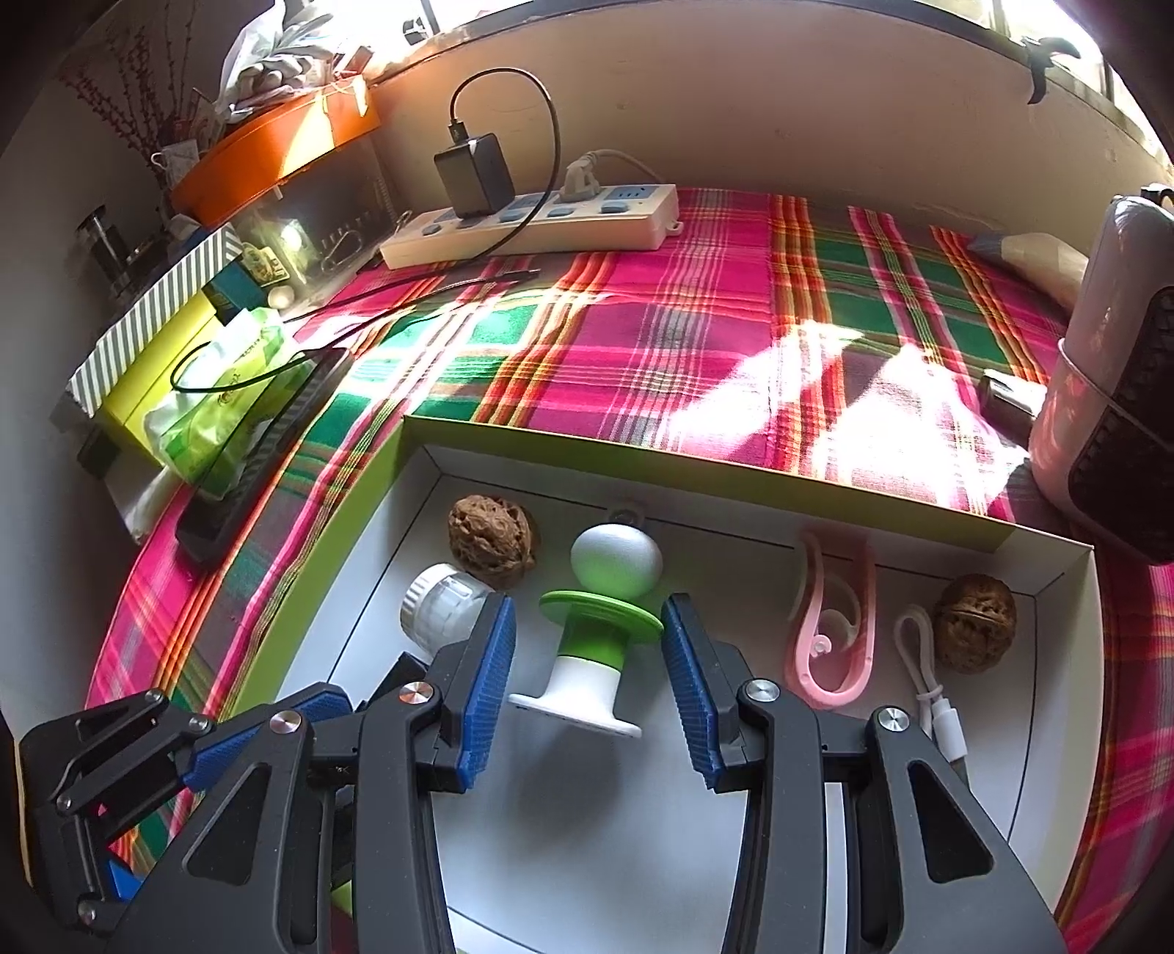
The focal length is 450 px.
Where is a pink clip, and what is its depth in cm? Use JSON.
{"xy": [833, 610], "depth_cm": 10.1}
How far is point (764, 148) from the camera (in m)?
0.288
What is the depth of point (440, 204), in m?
0.442
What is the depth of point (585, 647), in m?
0.102
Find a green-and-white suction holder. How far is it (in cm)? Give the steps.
Location: (613, 558)
Opposite edges: (539, 605), (653, 641)
Size in pixels = sqrt((653 - 539)^2 + (641 - 605)^2) = 120 px
Real size: about 3.0 cm
Distance from the camera = focal length * real size / size in pixels = 450 * 3.0 / 120 = 11.2 cm
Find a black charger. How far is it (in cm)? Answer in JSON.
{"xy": [475, 173], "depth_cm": 27.2}
